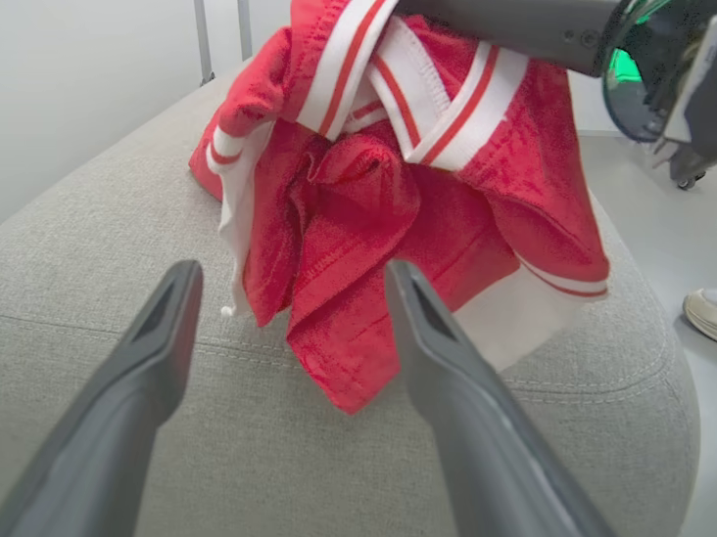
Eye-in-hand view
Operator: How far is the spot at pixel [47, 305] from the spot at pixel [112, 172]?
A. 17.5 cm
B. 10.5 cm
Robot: A
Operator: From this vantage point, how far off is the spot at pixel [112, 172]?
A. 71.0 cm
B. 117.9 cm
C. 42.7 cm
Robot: C
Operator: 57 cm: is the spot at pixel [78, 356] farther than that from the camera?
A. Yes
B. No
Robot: B
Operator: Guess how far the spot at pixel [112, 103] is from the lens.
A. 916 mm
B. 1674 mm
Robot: A
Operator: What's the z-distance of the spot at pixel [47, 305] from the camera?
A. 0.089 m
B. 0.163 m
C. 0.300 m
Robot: C
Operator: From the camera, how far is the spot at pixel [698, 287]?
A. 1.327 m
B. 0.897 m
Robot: B
